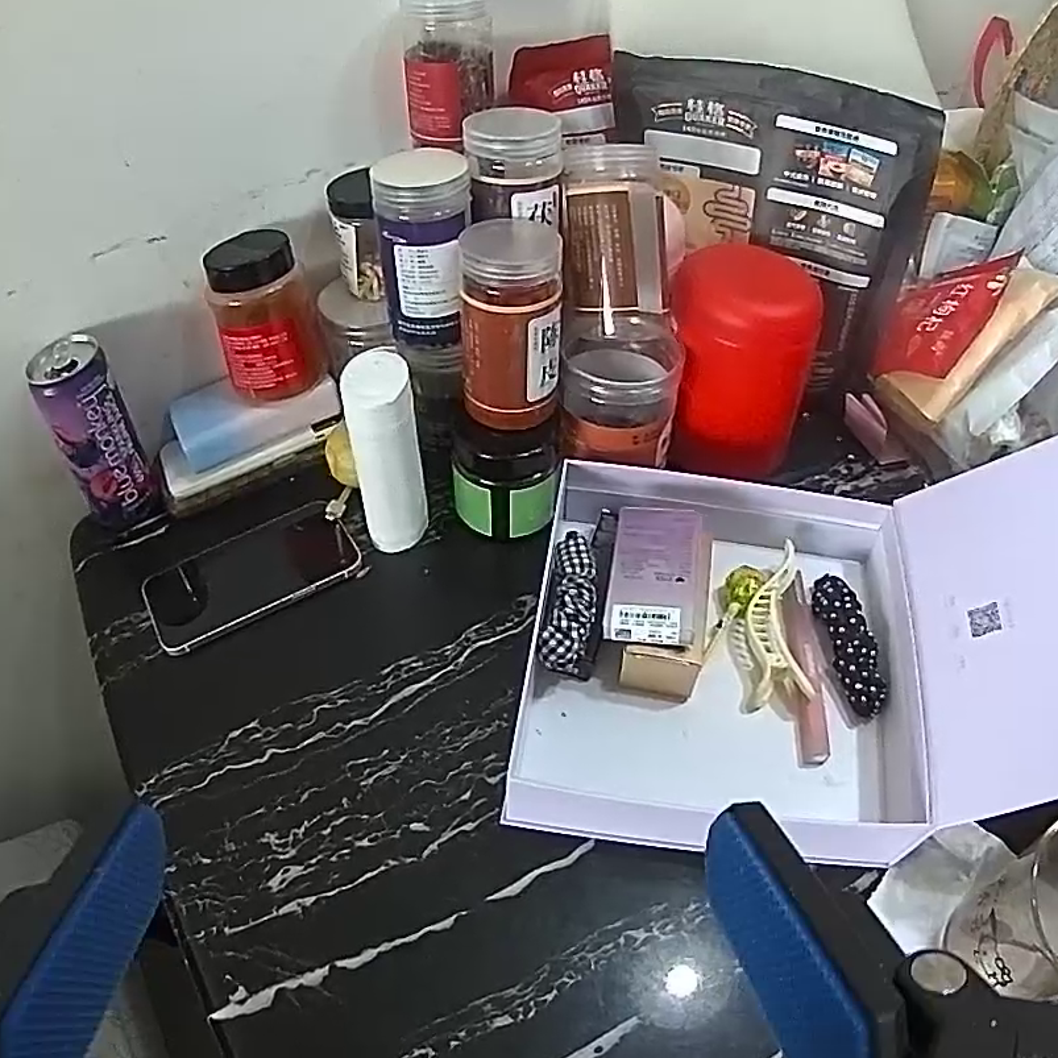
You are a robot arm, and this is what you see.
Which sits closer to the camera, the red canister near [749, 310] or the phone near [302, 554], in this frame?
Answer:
red canister
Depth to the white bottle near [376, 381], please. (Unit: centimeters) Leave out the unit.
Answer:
44.9
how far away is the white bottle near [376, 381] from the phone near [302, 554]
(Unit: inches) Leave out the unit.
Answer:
5.5
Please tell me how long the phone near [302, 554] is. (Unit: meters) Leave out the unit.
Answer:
0.145
